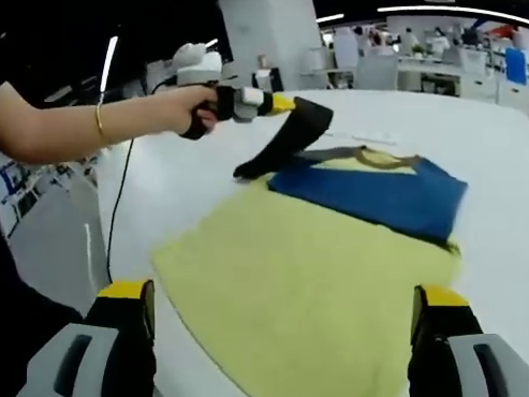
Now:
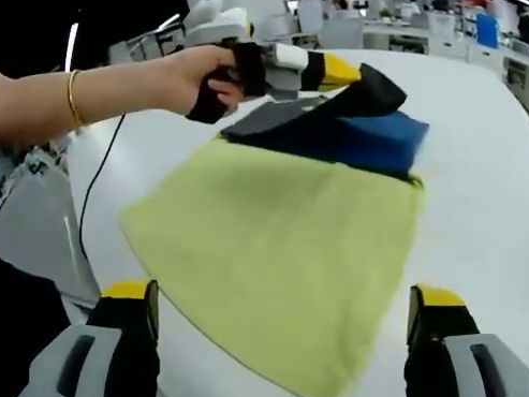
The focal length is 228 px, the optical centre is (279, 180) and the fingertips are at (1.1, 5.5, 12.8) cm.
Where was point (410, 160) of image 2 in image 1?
[449, 226]
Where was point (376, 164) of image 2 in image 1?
[415, 229]
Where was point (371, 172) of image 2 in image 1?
[411, 237]
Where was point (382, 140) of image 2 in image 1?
[421, 201]
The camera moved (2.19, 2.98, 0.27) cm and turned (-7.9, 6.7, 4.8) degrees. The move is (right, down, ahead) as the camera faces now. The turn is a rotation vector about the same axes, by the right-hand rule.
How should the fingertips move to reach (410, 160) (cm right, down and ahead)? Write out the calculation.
Same point in image 1: (449, 226)
Lens distortion: too large to triangulate
Depth ≈ 24.1 cm
Right of the camera ≈ 15.8 cm
Down from the camera ≈ -2.4 cm
Offset = (right, down, depth) - fingertips = (15.8, -2.4, 24.1) - (1.1, 5.5, 12.8) = (14.7, -7.9, 11.3) cm
Between the fingers? no
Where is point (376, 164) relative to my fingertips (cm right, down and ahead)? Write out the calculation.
Same point in image 1: (415, 229)
Lens distortion: too large to triangulate
Depth ≈ 25.4 cm
Right of the camera ≈ 11.5 cm
Down from the camera ≈ -1.9 cm
Offset = (right, down, depth) - fingertips = (11.5, -1.9, 25.4) - (1.1, 5.5, 12.8) = (10.4, -7.4, 12.6) cm
Between the fingers? no
